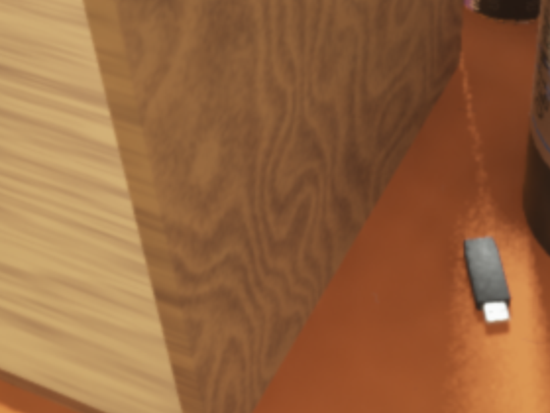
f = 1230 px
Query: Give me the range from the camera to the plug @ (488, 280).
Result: approximately 0.419m
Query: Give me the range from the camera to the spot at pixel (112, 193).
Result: approximately 0.456m
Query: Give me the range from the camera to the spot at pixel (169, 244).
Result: approximately 0.305m
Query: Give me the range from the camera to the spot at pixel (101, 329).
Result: approximately 0.414m
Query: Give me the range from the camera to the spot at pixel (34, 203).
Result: approximately 0.456m
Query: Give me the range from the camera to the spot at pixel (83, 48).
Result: approximately 0.513m
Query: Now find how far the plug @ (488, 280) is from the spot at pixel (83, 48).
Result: approximately 0.201m
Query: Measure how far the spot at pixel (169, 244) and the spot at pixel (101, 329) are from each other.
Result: approximately 0.119m
